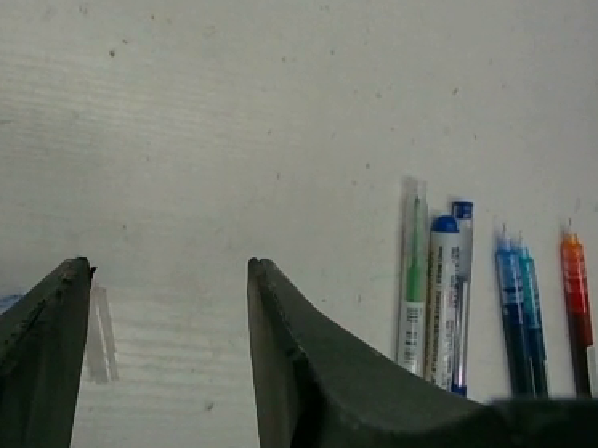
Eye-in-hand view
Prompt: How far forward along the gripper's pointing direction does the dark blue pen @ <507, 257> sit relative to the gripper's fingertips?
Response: 8.2 centimeters

